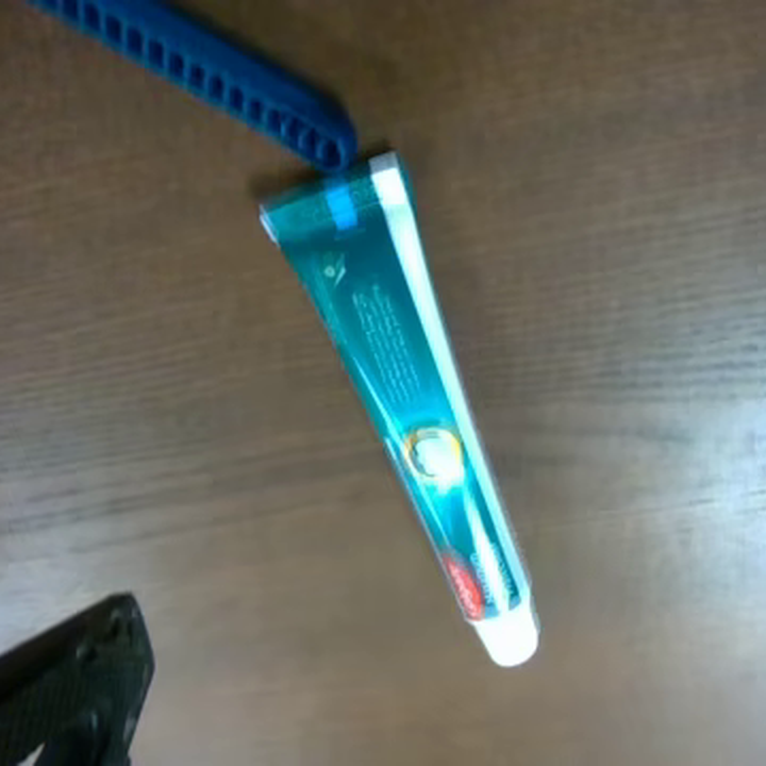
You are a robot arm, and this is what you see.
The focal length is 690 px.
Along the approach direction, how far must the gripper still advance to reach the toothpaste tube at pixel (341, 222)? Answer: 89mm forward.
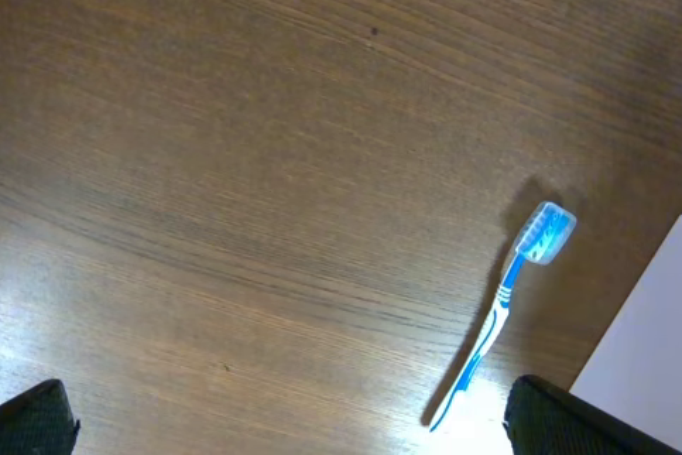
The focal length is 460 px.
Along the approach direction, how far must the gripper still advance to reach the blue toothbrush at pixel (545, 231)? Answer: 181mm forward.
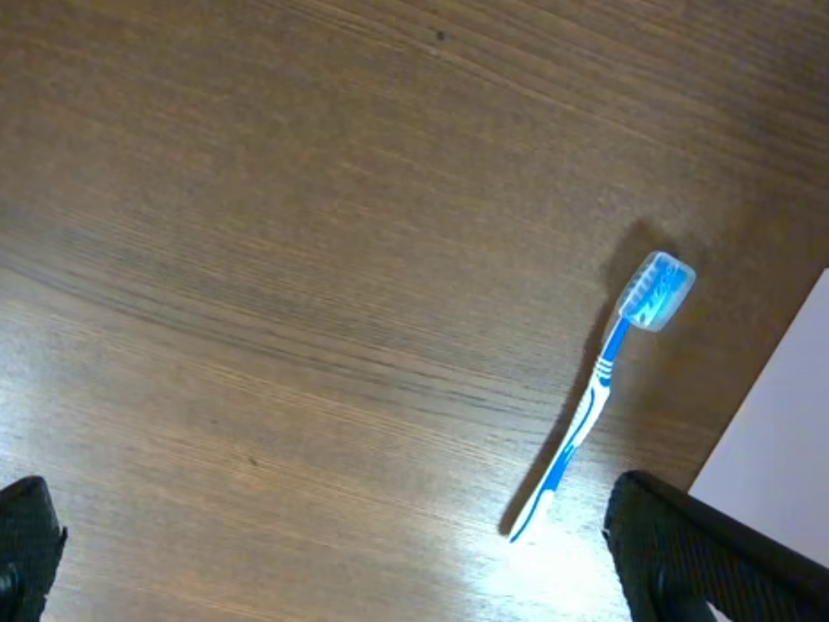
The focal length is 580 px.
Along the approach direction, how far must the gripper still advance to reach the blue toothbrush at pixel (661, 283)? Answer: 181mm forward.
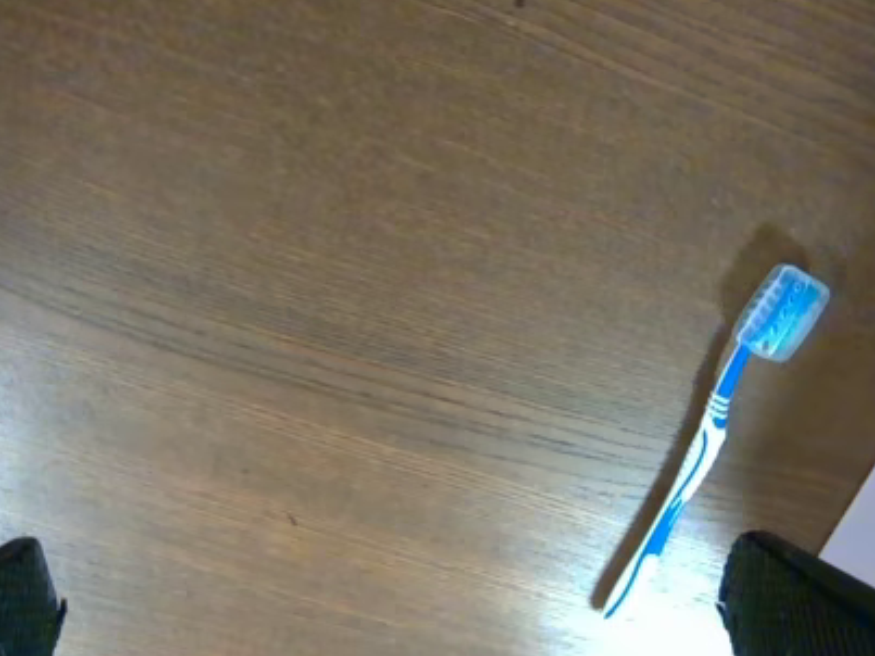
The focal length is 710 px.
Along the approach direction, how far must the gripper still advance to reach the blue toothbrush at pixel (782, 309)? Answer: 181mm forward.
